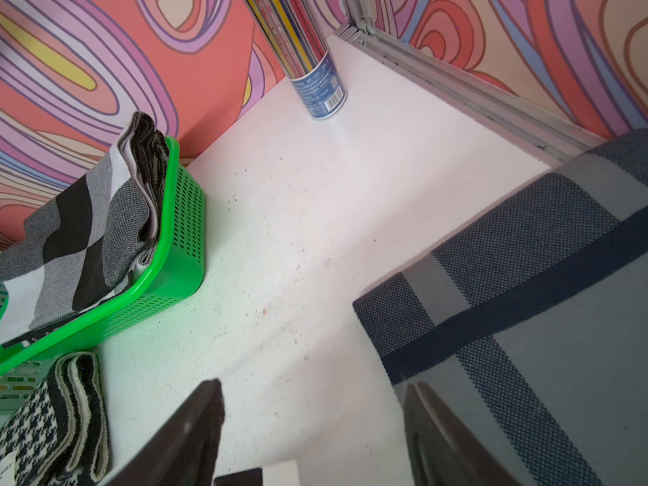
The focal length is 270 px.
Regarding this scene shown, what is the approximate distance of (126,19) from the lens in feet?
1.384

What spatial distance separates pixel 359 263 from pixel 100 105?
53.0 cm

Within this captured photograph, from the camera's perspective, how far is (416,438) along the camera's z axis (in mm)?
88

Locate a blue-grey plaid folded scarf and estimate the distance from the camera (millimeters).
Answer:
(574, 336), 189 millimeters

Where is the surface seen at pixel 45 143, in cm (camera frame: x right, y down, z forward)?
(-49.4, -16.5, 47.2)

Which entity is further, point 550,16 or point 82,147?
point 82,147

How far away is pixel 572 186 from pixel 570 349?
12.1cm

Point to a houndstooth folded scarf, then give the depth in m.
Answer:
(48, 421), 0.348 m

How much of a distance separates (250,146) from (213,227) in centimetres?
15.4

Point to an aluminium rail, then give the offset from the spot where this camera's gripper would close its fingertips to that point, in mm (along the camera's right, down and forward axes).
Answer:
(469, 89), offset (190, -237, 262)

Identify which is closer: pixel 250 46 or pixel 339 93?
pixel 339 93

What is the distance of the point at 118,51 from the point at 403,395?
0.613 m

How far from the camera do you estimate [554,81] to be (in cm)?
28.7

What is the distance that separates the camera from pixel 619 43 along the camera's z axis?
0.725 ft

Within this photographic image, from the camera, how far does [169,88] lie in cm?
50.0

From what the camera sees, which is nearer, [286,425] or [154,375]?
[286,425]

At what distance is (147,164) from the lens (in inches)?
13.75

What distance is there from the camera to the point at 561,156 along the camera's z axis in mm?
274

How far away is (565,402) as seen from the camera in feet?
0.578

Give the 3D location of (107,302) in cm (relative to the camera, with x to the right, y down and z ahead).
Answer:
(-24.5, 6.3, 30.4)

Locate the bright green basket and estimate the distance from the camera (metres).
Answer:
(183, 235), 0.366 metres
